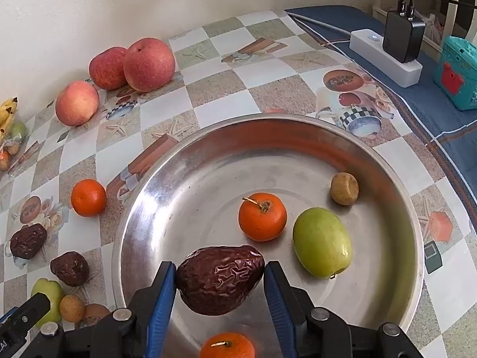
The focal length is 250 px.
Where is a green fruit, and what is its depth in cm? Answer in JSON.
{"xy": [321, 239], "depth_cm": 14.9}
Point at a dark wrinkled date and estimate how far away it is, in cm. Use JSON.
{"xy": [215, 279], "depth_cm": 10.7}
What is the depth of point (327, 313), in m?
0.07
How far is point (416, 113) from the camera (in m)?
0.20
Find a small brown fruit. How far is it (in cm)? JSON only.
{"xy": [343, 191], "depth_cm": 17.5}
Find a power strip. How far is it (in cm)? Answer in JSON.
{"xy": [365, 41], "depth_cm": 24.8}
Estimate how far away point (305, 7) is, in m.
0.37
